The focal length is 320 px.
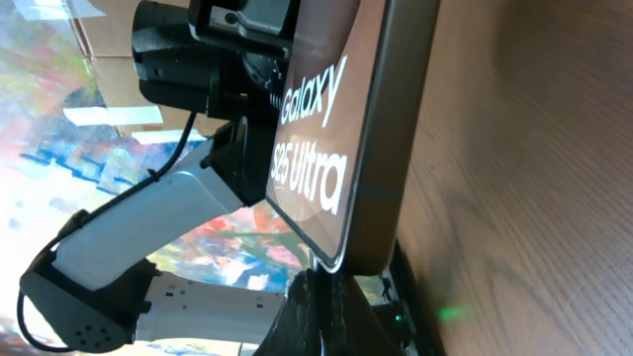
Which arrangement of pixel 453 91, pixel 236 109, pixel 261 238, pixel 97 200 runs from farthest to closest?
pixel 261 238, pixel 97 200, pixel 453 91, pixel 236 109

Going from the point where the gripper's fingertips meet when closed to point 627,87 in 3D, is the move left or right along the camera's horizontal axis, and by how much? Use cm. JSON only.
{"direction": "right", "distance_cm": 17.5}

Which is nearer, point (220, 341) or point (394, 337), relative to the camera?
point (220, 341)

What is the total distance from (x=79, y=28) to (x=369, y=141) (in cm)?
85.8

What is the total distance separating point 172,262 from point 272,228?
449 millimetres

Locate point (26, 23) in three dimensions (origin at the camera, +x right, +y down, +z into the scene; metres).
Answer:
(-0.613, -0.327, 0.679)

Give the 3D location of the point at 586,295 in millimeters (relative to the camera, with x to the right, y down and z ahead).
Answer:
(176, 77, 205)

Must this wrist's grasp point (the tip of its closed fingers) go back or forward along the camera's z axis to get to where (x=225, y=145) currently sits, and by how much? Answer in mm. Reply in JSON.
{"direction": "forward", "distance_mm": 171}

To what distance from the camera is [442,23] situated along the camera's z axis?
14.27 inches

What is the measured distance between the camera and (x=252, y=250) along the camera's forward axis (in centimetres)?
126.8

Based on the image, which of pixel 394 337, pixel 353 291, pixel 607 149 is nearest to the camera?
pixel 353 291

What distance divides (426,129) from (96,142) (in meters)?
0.88

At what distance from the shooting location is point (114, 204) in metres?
0.29

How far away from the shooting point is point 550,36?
22.4 cm

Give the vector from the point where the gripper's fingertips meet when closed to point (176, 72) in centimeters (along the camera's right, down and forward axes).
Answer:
(-9.4, -10.6, 12.6)

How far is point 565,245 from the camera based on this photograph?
21.8 cm

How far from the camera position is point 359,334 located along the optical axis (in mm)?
60

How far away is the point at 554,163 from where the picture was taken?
22.5 cm

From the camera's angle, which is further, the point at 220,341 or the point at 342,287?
the point at 220,341

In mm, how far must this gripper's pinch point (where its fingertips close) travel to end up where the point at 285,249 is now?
1217

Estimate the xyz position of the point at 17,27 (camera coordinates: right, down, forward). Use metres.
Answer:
(-0.636, -0.321, 0.685)

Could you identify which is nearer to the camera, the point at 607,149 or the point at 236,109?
the point at 607,149

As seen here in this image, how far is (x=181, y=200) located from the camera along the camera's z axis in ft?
0.92

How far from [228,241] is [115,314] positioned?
0.92 m

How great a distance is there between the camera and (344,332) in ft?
0.21

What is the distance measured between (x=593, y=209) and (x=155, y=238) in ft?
1.11

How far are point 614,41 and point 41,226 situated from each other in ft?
4.69
